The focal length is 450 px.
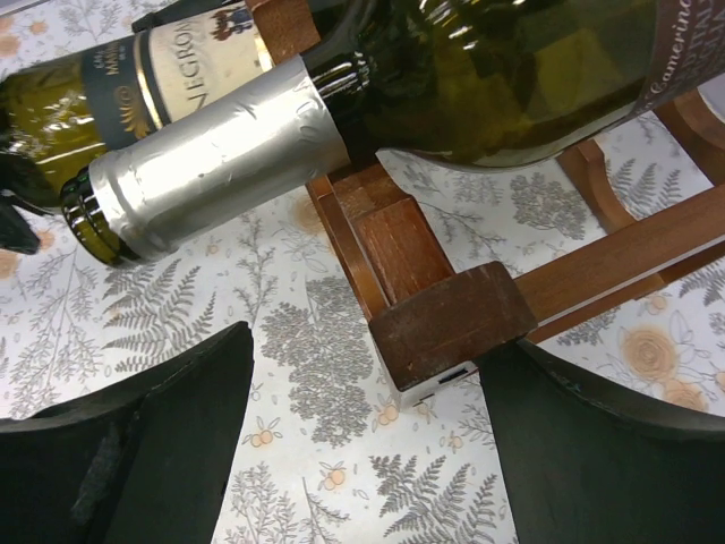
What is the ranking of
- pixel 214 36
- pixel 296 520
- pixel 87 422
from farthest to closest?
pixel 296 520
pixel 214 36
pixel 87 422

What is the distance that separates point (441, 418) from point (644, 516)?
0.910ft

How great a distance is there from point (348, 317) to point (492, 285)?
26.5cm

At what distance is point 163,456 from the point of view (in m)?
0.085

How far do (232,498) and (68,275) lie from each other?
0.787 ft

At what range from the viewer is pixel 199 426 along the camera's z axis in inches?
4.06

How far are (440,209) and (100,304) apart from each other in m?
0.303

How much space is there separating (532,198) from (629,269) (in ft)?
0.859

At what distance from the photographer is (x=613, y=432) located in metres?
0.066

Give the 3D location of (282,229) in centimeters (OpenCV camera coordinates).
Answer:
(-7.3, -4.1, 38.7)

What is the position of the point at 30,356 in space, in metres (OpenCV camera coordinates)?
(-0.281, 0.066, 0.366)

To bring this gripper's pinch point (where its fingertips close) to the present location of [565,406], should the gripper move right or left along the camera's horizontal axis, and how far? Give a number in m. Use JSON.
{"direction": "right", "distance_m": 0.039}

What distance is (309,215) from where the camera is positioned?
389 mm

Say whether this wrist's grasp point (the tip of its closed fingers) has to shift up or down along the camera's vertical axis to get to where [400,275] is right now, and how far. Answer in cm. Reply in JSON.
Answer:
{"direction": "up", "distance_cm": 2.0}

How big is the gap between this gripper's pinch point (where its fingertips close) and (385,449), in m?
0.208

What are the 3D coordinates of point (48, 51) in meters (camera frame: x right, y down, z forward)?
(-0.342, -0.241, 0.470)

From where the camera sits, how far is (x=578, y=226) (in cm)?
37.0

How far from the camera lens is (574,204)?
37.7cm

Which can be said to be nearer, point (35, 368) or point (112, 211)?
point (112, 211)

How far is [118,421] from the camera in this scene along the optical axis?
0.235 ft

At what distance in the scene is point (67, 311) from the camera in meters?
0.376

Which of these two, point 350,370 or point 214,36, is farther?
point 350,370

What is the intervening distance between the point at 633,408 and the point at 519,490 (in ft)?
0.151

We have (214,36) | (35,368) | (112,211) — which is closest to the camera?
(112,211)

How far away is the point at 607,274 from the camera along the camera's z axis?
13.5 cm

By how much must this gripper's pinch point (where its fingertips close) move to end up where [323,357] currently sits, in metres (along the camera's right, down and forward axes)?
(-0.033, 0.044, 0.201)

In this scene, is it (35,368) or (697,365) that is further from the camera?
(35,368)
